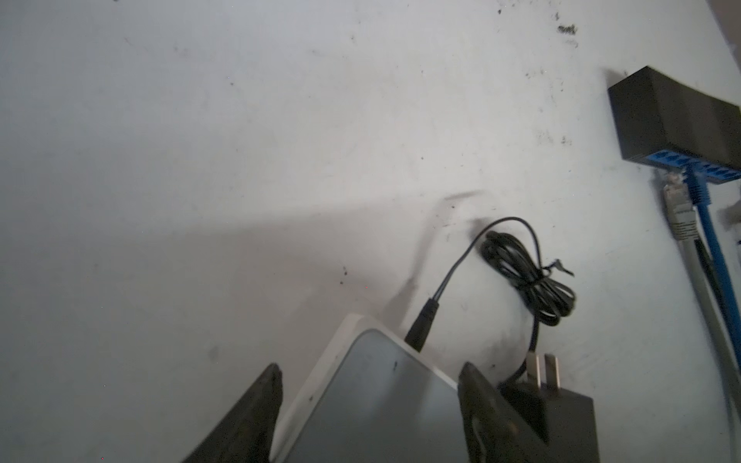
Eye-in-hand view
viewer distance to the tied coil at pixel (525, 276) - 5.8 inches.
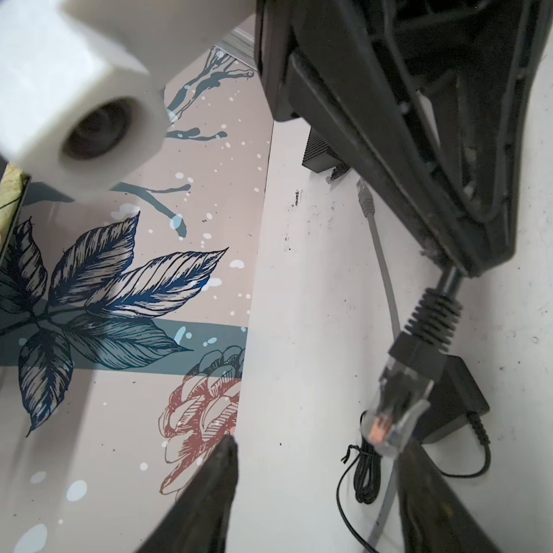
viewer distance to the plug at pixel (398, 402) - 3.2 inches.
